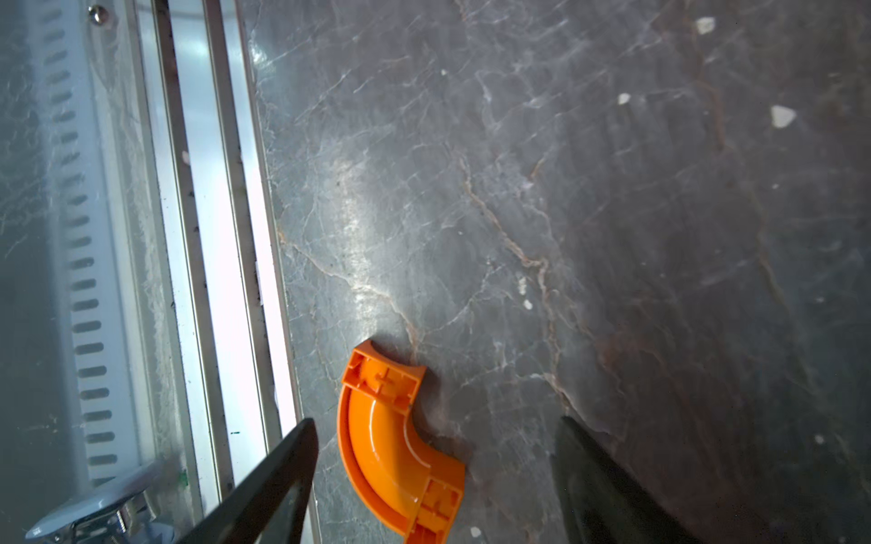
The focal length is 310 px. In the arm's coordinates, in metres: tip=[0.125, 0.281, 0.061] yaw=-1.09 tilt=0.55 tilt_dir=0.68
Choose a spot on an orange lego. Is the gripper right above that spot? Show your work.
Orange lego: at (406, 480)
Spot straight below the gripper: (443, 390)
Error right in the picture ≈ -0.015 m
Error up in the picture ≈ -0.033 m
Picture right, in the arm's axes = (cos(yaw), sin(yaw)) = (cos(-1.09), sin(-1.09)) = (0.462, -0.887)
Picture up, in the arm's axes = (-sin(yaw), cos(yaw)) = (0.887, 0.462)
Move = error right * picture right + error up * picture up = -0.015 * (0.462, -0.887) + (-0.033) * (0.887, 0.462) = (-0.036, -0.002) m
Target = tip + move = (0.125, 0.281) + (-0.036, -0.002) = (0.089, 0.279) m
Distance to move = sqrt((-0.036)^2 + (-0.002)^2) = 0.036 m
Lined up (within 0.02 m)? 0.036 >= 0.02, so no
